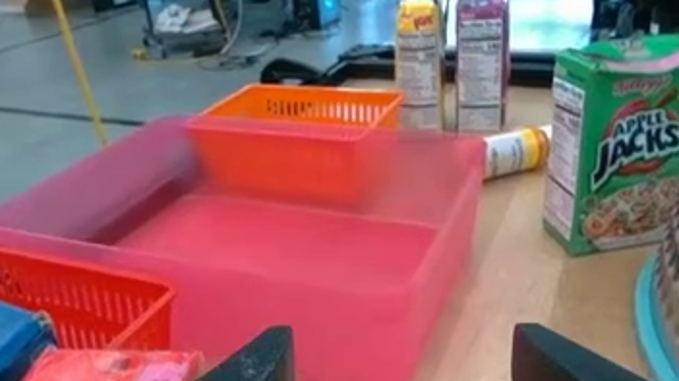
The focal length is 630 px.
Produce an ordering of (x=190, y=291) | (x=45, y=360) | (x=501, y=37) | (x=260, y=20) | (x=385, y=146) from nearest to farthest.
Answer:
(x=45, y=360), (x=190, y=291), (x=385, y=146), (x=501, y=37), (x=260, y=20)

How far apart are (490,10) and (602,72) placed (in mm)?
207

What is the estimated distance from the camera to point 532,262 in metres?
0.383

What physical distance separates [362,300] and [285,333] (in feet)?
0.501

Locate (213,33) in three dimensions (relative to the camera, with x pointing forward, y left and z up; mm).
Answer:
(4402, 864, 1072)

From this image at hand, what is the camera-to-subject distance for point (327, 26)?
4631mm

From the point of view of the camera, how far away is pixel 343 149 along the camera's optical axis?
437 millimetres

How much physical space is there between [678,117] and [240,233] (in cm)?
28.5

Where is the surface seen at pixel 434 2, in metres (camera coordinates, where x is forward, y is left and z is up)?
(0.526, -0.078, 0.153)

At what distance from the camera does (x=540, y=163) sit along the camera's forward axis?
0.502 m

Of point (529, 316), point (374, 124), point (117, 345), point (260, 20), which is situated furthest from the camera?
point (260, 20)

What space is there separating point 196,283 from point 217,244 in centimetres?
15.2

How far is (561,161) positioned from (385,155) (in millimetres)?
113

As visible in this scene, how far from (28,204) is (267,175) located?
16.7cm

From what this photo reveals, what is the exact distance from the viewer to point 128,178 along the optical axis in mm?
447

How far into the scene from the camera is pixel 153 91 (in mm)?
3656

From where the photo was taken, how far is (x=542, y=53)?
0.736m

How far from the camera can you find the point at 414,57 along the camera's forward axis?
536 mm

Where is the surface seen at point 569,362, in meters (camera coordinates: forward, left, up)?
(0.086, -0.032, -0.024)

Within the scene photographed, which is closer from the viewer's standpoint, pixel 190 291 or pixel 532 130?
pixel 190 291

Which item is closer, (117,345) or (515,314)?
(117,345)

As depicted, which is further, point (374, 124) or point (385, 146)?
point (374, 124)

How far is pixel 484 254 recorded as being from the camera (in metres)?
0.396
